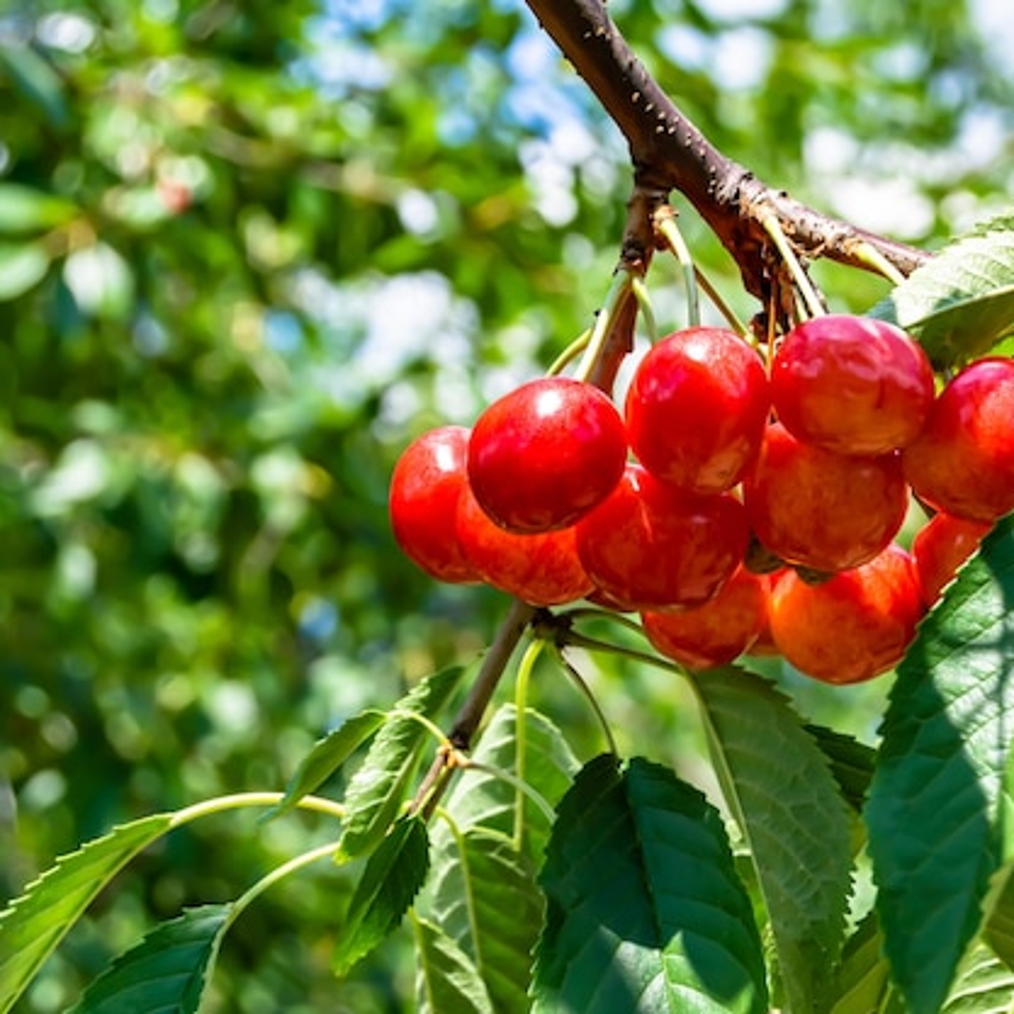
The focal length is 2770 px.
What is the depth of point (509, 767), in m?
0.440
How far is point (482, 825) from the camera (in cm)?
43.5
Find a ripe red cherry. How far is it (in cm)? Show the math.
Location: (660, 543)
Endpoints: (577, 545), (747, 543)
Size in pixels = sqrt((747 - 577)**2 + (545 - 543)**2) = 170 px
Physical size ~ 2.3 cm
Depth = focal length * physical size / size in pixels = 2770 * 2.3 / 170 = 37.5 cm
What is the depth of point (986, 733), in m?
0.320
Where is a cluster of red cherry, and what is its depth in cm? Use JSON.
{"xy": [738, 489], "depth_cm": 38.9}
